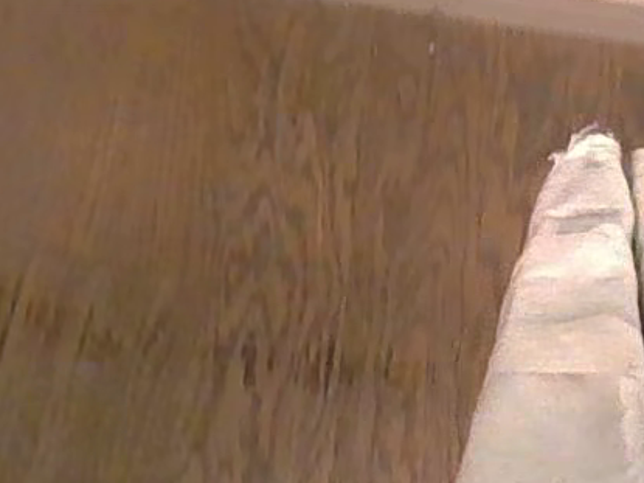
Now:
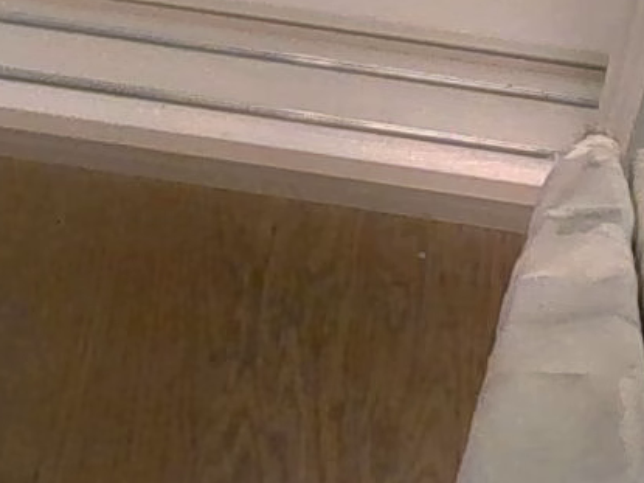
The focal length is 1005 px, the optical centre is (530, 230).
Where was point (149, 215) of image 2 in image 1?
[171, 9]
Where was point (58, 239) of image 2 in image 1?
[83, 31]
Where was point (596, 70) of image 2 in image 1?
out of view
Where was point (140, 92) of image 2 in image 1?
out of view
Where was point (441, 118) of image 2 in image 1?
out of view
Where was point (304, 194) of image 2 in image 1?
out of view
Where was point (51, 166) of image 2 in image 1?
out of view
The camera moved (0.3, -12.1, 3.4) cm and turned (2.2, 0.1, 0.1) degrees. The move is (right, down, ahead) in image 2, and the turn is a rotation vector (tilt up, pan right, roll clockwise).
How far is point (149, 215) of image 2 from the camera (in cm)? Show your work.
In image 1: (171, 9)
Lens distortion: small
Corrected for the turn = (171, 9) rotated by (-2.2, -0.1, -0.1) degrees = (171, 50)
Disparity in y = 50 − 215 = -165 px
Pixels from centre = 50 − 230 = -180 px
Depth = (focal length × move down − pixels from centre × move ahead) / disparity = (1005 × (-12.1) − (-180) × 3.4) / (-165) = (-12160.5 − (-612)) / (-165) = -11548.5 / (-165) = 70.0 cm
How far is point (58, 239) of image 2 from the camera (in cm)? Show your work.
In image 1: (83, 31)
Lens distortion: small
Corrected for the turn = (83, 31) rotated by (-2.2, -0.1, -0.1) degrees = (84, 71)
Disparity in y = 71 − 239 = -168 px
Pixels from centre = 71 − 230 = -159 px
Depth = (focal length × move down − pixels from centre × move ahead) / disparity = (1005 × (-12.1) − (-159) × 3.4) / (-168) = (-12160.5 − (-540.6)) / (-168) = -11619.9 / (-168) = 69.2 cm
